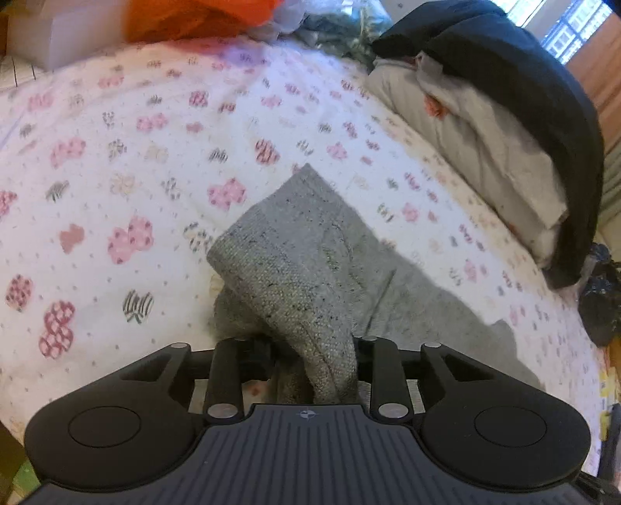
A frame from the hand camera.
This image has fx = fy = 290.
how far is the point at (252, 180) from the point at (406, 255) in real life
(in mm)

162 mm

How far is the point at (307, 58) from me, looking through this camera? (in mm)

484 mm

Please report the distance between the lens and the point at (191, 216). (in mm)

184 mm

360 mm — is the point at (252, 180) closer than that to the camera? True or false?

True

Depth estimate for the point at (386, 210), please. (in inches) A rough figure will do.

12 in

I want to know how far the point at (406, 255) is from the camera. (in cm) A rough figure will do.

27 cm

